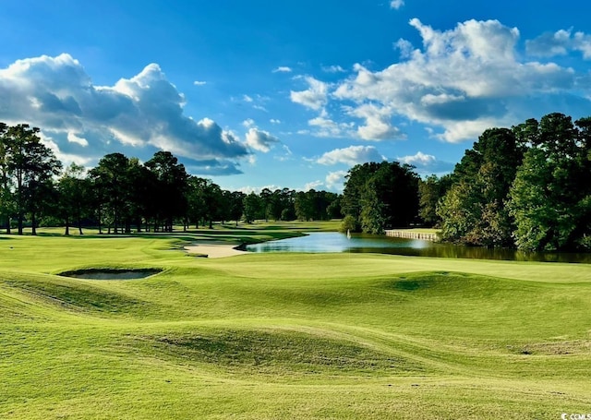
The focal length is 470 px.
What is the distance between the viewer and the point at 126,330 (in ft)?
35.7

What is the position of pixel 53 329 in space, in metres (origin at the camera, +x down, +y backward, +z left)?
(2.63, -10.30, 5.36)

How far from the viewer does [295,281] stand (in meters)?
22.5

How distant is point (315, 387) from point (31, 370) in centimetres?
491

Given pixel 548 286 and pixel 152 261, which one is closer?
pixel 548 286

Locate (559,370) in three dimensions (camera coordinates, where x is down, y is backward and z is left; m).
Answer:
(4.24, -12.31, -6.96)

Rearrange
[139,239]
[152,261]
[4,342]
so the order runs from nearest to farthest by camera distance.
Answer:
[4,342] < [152,261] < [139,239]

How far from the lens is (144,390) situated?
7262mm

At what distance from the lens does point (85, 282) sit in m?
18.6

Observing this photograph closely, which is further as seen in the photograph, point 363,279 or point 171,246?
point 171,246

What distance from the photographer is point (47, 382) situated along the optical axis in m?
7.44

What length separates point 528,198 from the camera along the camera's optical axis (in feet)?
198

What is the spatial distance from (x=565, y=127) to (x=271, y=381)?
63.3 metres

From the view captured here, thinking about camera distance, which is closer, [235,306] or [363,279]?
[235,306]

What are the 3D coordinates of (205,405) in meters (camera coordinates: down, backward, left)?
(2.85, -6.78, 1.31)

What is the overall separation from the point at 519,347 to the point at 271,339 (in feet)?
27.3

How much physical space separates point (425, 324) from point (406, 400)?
32.9 feet

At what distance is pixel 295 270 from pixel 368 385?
19.4 meters

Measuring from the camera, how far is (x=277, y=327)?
12797 mm

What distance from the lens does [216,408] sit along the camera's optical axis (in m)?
6.71

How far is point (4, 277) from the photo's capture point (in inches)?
621

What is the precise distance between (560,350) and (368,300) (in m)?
7.55

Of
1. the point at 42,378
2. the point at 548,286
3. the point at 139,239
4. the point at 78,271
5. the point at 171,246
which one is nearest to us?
the point at 42,378
